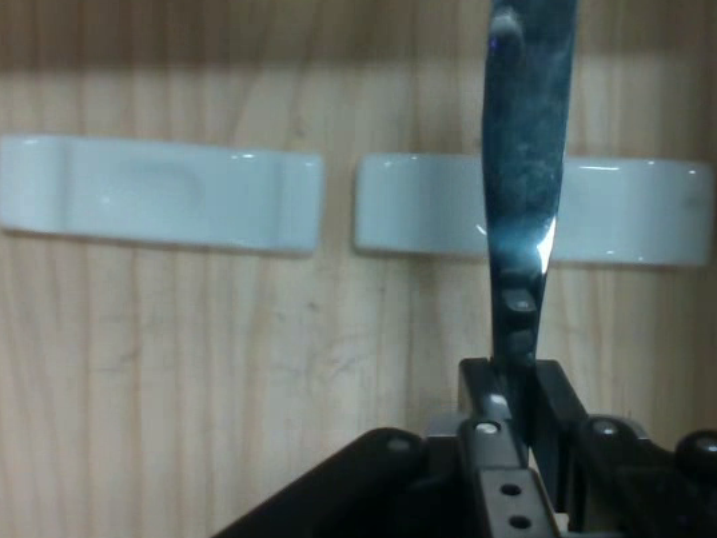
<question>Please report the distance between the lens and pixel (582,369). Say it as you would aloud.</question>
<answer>Twenty-eight centimetres.</answer>
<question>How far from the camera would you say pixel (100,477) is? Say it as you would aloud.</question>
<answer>Thirty centimetres.</answer>
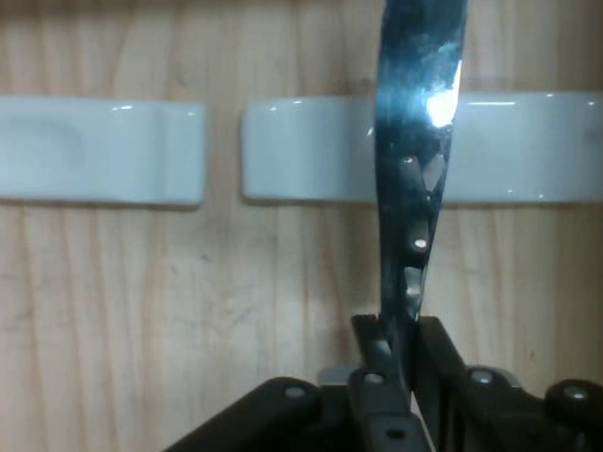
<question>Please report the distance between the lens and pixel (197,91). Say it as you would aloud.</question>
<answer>Twenty-four centimetres.</answer>
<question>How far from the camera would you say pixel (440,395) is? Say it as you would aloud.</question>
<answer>Fifteen centimetres.</answer>
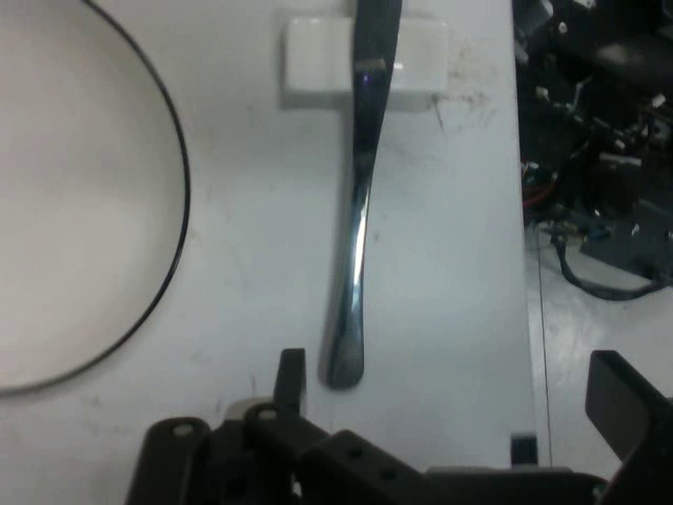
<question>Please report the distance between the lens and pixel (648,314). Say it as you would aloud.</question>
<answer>Eighty-nine centimetres.</answer>
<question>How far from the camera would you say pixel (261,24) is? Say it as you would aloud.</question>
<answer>Twenty-nine centimetres.</answer>
